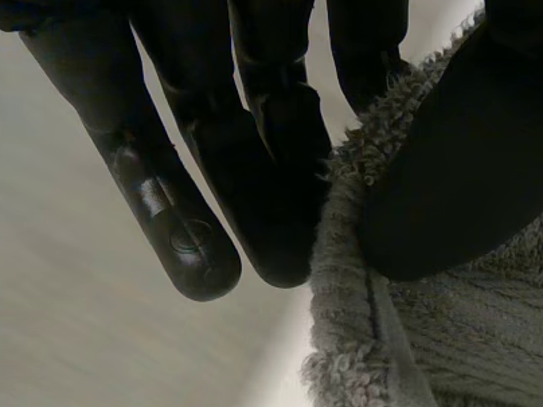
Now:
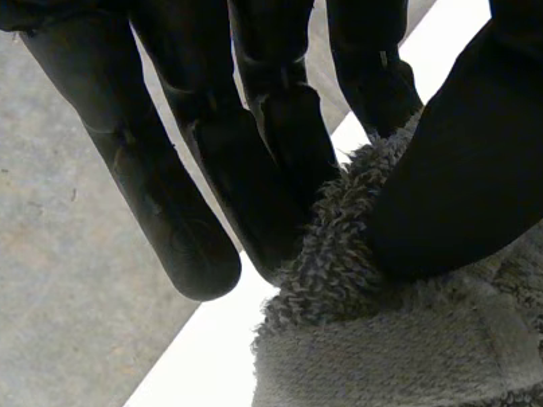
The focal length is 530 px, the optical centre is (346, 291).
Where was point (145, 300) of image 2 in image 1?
[236, 357]
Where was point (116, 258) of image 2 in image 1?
[209, 330]
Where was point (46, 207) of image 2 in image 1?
[153, 301]
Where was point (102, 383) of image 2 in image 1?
out of view
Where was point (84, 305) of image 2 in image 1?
[191, 371]
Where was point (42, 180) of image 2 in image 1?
[147, 281]
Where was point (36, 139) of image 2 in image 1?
[139, 251]
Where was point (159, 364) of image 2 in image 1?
out of view
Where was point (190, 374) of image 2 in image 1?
out of view
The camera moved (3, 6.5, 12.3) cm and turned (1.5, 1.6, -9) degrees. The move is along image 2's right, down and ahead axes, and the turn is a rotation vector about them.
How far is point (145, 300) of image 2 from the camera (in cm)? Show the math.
Match in image 1: (236, 357)
Lens distortion: small
With the camera's turn undone = (236, 357) rotated by (-1.5, -1.6, 9) degrees = (210, 352)
Disparity in x = 210 - 145 = 65 px
Pixels from centre = 210 - 346 = -136 px
Depth = (focal length * move right - pixels from centre * move ahead) / disparity = (530 * 3 - (-136) * 12.3) / 65 = (1590 - (-1672.8)) / 65 = 3262.8 / 65 = 50.2 cm
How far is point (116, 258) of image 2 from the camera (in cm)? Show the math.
Match in image 1: (209, 330)
Lens distortion: small
With the camera's turn undone = (209, 330) rotated by (-1.5, -1.6, 9) degrees = (187, 321)
Disparity in x = 187 - 116 = 71 px
Pixels from centre = 187 - 346 = -159 px
Depth = (focal length * move right - pixels from centre * move ahead) / disparity = (530 * 3 - (-159) * 12.3) / 71 = (1590 - (-1955.7)) / 71 = 3545.7 / 71 = 49.9 cm
